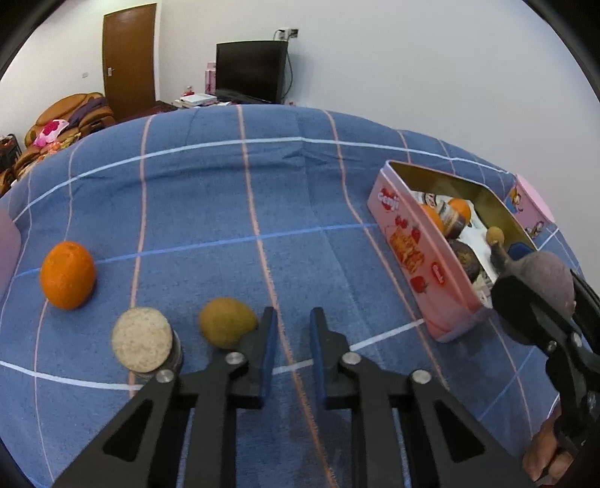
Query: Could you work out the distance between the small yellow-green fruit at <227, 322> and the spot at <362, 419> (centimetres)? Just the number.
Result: 7.2
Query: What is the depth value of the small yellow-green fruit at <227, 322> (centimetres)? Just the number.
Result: 10.0
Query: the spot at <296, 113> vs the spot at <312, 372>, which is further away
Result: spot at <296, 113>
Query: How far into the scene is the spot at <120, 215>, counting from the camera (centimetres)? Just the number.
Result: 14.8
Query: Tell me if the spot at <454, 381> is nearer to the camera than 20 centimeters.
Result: Yes
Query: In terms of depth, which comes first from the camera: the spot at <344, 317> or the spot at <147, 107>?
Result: spot at <344, 317>
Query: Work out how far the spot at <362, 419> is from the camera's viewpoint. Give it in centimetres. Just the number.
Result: 5.1
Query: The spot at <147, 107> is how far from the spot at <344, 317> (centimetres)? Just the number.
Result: 435.0
